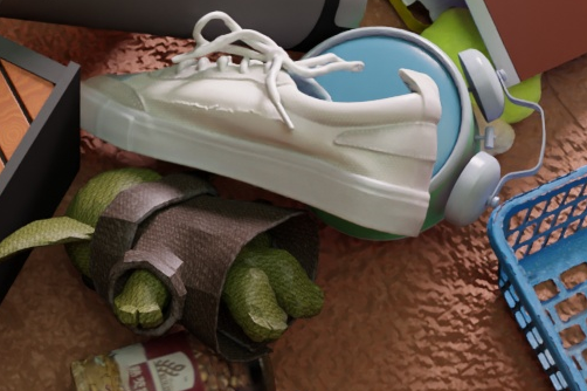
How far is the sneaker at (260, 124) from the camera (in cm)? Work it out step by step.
Opposite edges: (81, 83), (429, 190)
Physical size across the view: about 20.7 cm
Size in the image = sqrt((429 - 81)^2 + (190 - 83)^2) = 364 px
Focal length: about 1070 px
Distance = focal length * physical size / size in the image = 1070 * 20.7 / 364 = 60.8 cm
